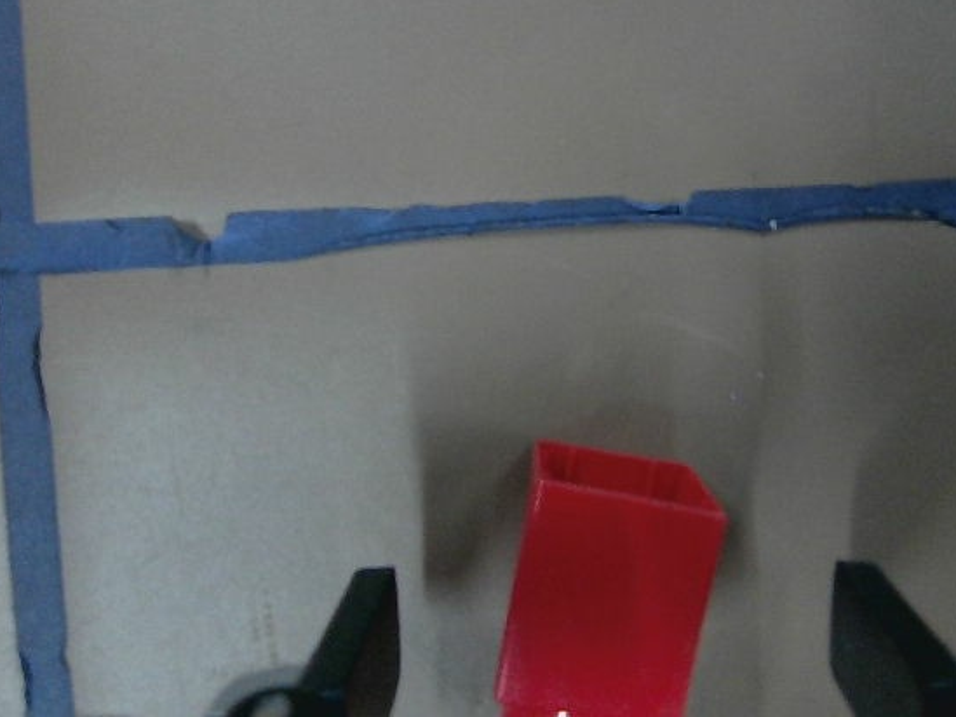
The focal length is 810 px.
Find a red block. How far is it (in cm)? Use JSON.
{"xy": [624, 529], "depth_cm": 13.0}
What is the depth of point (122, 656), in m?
0.161
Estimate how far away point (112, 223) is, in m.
0.157
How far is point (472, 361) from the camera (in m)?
0.159
